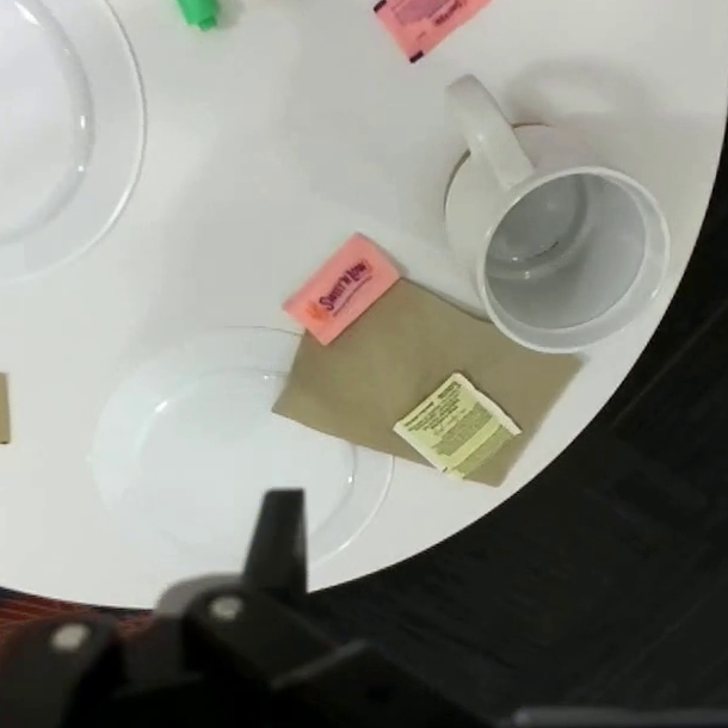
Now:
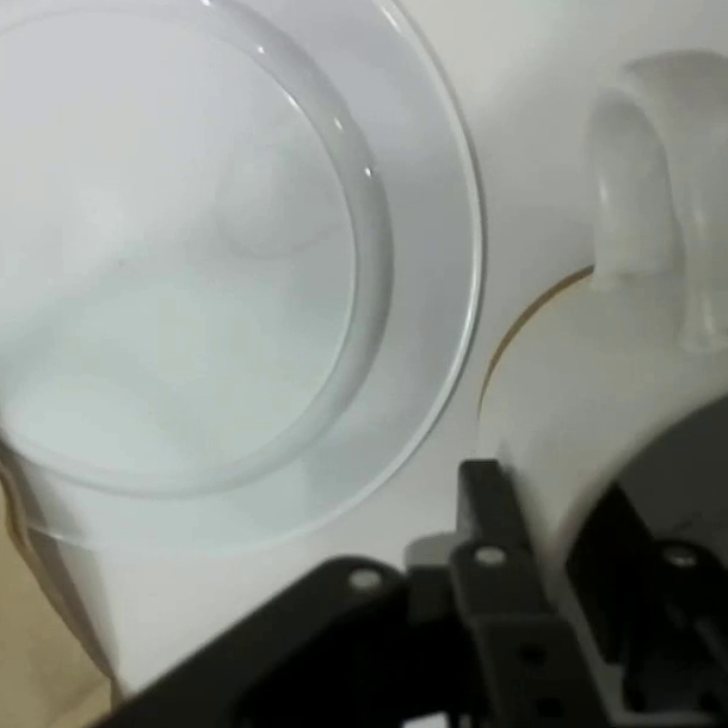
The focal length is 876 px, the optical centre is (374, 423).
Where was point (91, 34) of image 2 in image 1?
out of view
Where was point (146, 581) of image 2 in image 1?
out of view
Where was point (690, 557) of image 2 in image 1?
on the gripper
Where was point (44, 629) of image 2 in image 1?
out of view
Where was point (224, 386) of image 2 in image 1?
out of view
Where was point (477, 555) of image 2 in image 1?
on the gripper
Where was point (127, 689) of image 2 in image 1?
out of view
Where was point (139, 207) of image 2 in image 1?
out of view
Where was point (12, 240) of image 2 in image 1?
out of view
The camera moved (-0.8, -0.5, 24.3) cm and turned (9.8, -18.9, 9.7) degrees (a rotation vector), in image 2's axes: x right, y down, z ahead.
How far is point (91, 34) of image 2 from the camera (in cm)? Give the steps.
Match in image 1: out of view, so can't triangulate
Estimated depth: about 21.4 cm
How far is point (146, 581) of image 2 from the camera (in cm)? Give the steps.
Match in image 1: out of view, so can't triangulate
Estimated depth: about 27.7 cm
